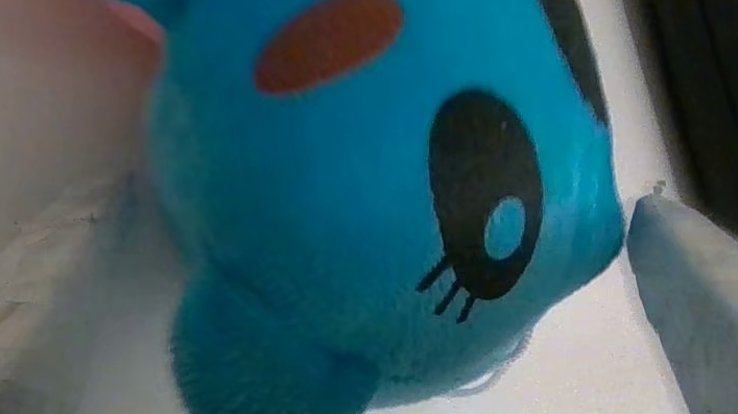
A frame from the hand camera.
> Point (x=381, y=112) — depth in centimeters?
Around 10.1 cm.
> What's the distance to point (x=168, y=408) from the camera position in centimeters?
Around 14.5 cm.
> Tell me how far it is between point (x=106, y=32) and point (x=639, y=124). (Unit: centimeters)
Around 22.5 cm.
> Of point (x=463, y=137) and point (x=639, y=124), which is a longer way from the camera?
Point (x=639, y=124).
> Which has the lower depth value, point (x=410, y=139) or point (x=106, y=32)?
Point (x=410, y=139).
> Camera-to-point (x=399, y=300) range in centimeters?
Around 10.4 cm.
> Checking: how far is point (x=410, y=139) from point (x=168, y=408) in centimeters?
Around 8.6 cm.
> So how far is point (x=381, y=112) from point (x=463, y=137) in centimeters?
Around 1.3 cm.
